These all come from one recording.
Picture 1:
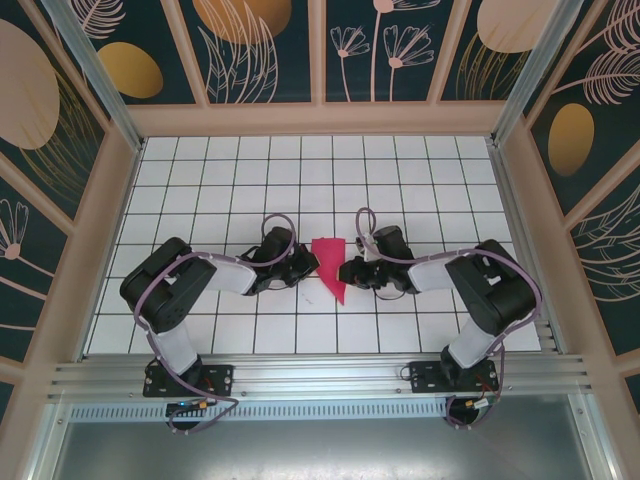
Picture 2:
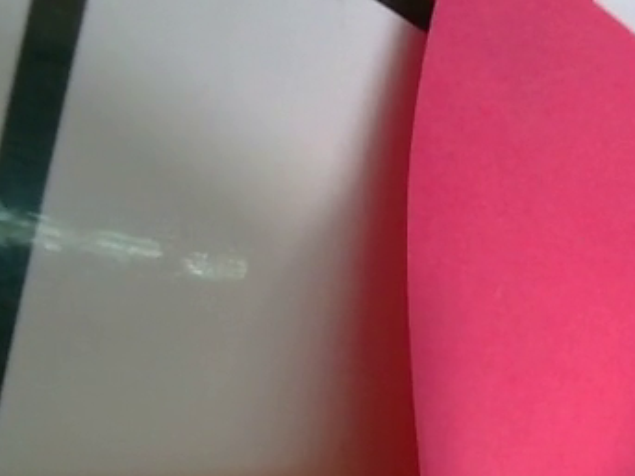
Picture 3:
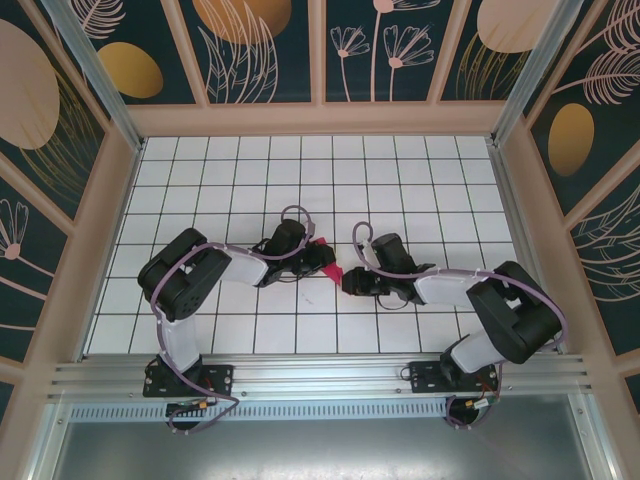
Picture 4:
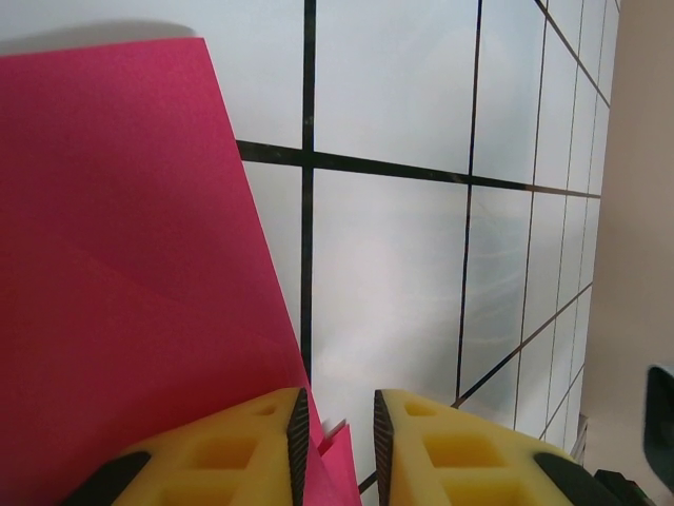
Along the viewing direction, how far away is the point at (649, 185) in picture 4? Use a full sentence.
Seen from the camera, the point at (649, 185) in picture 4 lies at a depth of 19.7 inches.

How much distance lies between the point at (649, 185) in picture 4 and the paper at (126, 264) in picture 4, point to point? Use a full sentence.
The segment joining the point at (649, 185) in picture 4 and the paper at (126, 264) in picture 4 has a length of 23.9 inches.

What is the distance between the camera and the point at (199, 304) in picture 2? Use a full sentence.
The point at (199, 304) in picture 2 appears at a camera distance of 2.8 inches.

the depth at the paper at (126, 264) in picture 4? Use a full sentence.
The z-distance from the camera to the paper at (126, 264) in picture 4 is 2.6 inches.

